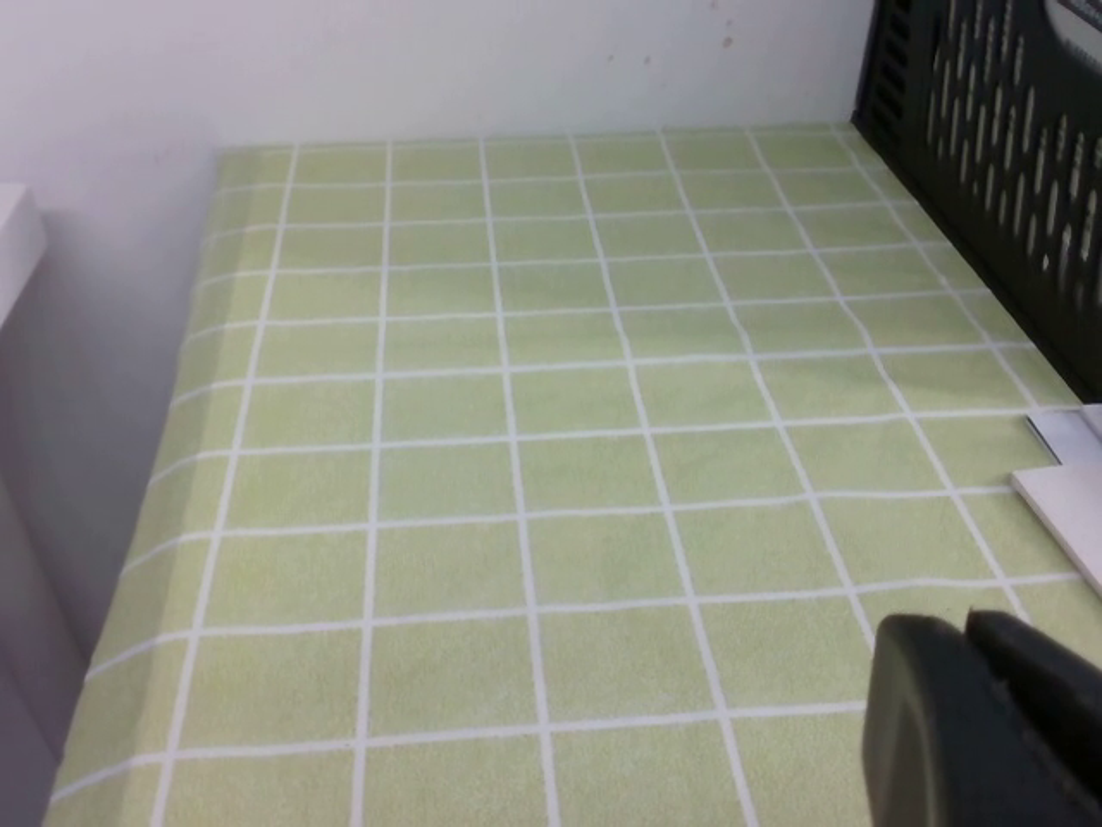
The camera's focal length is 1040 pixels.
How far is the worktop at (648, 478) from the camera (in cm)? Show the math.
True size ≈ 28.1 cm
Edge pixels: (152, 478), (999, 478)
Apparent size = 999 - 152 = 847 px
Depth = focal length × true size / apparent size = 1040 × 28.1 / 847 = 34.5 cm
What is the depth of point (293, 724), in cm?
27.1
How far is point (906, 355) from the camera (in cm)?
40.5
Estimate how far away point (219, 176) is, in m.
0.518
